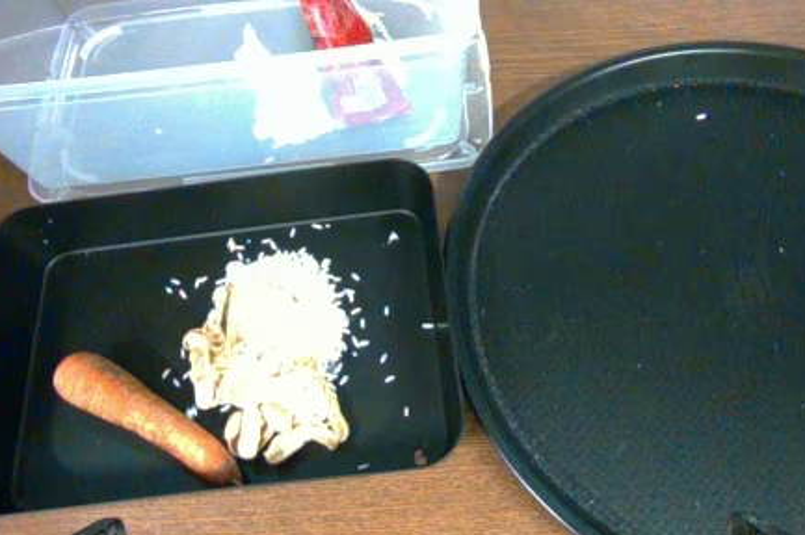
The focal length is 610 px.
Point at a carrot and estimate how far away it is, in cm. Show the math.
Pixel: (97, 387)
Edges: (58, 364), (237, 464)
Size in the image = √((237 − 58)² + (464 − 364)²) = 205 px
Real size ≈ 11.5 cm
Depth = focal length × real size ÷ size in the image = 610 × 11.5 ÷ 205 = 34.2 cm
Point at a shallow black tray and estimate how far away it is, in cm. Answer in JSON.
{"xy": [84, 259], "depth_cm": 39.2}
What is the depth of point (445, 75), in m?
0.338
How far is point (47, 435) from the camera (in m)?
0.348
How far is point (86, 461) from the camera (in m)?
0.340
